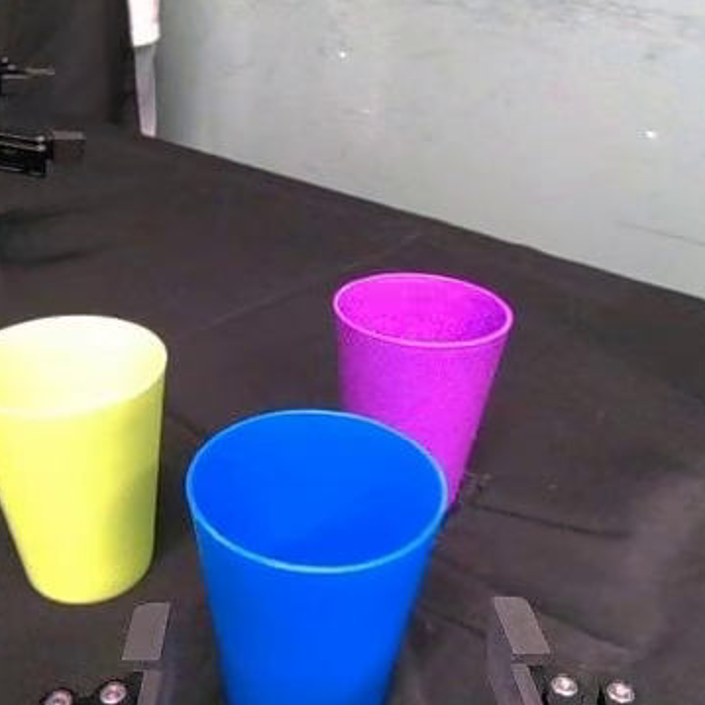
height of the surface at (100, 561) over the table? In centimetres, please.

2.1 centimeters.

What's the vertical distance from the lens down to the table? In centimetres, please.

19.6 centimeters.

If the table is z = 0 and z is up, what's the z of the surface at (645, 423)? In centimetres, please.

0.0 centimeters.

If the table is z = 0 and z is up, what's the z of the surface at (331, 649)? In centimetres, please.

5.2 centimeters.

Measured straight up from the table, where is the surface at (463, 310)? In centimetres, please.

7.0 centimeters.

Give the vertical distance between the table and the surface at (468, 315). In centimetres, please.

6.9 centimeters.

